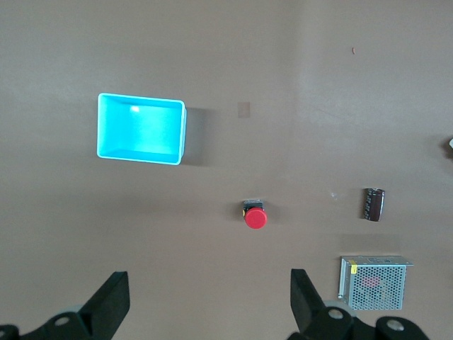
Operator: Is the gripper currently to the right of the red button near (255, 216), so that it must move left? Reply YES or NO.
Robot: NO
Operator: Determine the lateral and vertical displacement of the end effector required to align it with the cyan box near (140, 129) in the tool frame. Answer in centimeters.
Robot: left by 16.1 centimeters; up by 11.3 centimeters
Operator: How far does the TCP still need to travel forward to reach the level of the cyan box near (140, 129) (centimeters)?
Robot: 37.8 centimeters
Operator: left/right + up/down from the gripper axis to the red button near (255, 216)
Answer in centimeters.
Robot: right by 5.6 centimeters; down by 4.1 centimeters
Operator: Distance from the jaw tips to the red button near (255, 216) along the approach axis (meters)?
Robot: 0.315 meters
